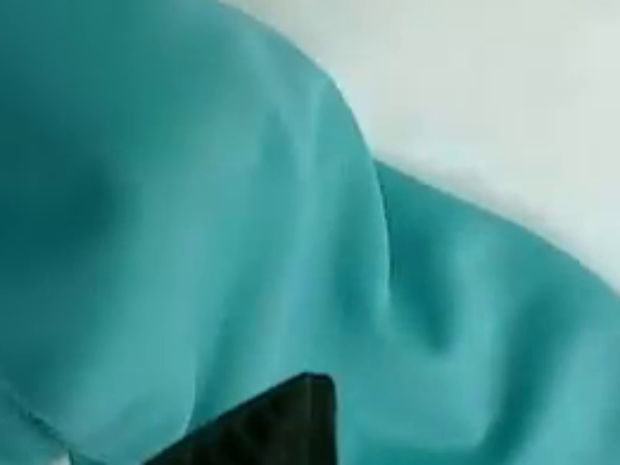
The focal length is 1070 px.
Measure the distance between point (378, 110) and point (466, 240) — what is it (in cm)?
4.0

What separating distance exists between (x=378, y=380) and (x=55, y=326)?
0.241 feet

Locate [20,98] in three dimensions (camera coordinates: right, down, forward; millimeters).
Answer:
(-49, -23, 187)

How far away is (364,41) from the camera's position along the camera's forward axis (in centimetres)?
25.1

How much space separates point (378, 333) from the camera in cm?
22.5

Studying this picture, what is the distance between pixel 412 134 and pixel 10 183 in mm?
100

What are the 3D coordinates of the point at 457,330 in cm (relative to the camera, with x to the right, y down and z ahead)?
(3.2, 2.1, 22.9)

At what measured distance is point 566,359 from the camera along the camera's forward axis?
229 mm

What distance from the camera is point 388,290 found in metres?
0.23

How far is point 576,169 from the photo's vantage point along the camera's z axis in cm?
25.6

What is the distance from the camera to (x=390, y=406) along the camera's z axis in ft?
0.74

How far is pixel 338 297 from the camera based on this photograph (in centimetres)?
22.1

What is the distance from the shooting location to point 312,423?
0.13 metres

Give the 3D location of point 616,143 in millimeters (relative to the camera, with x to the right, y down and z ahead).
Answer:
(75, -22, 257)

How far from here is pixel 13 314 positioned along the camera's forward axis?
0.18m

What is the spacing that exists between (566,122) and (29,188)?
0.13 m
